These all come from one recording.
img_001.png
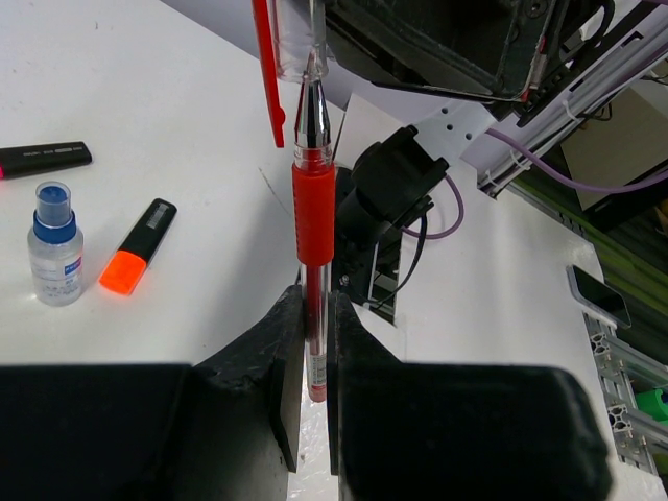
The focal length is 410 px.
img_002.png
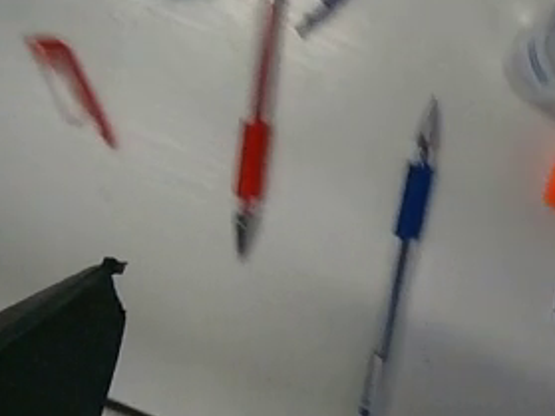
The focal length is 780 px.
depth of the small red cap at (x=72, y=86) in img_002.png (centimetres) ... 31.4
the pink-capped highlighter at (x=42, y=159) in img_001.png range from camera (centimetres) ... 36.1
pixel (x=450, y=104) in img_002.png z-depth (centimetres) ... 29.4
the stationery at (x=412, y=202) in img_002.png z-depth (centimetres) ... 29.7
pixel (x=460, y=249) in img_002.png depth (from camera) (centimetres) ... 29.9
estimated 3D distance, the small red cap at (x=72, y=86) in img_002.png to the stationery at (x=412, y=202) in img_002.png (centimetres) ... 14.0
